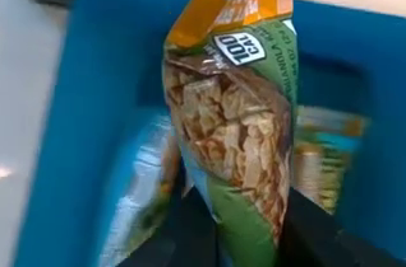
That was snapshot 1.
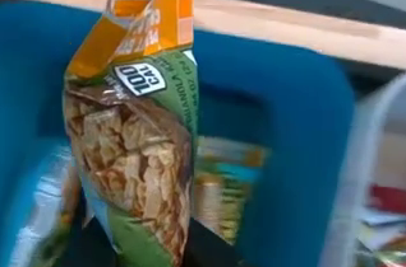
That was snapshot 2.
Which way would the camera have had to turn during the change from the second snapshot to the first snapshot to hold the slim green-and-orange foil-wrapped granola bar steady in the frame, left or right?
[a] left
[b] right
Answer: [b] right
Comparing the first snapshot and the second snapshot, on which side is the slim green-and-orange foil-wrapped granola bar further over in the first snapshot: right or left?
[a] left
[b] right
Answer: [b] right
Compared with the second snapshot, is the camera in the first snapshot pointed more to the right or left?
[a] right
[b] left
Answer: [b] left
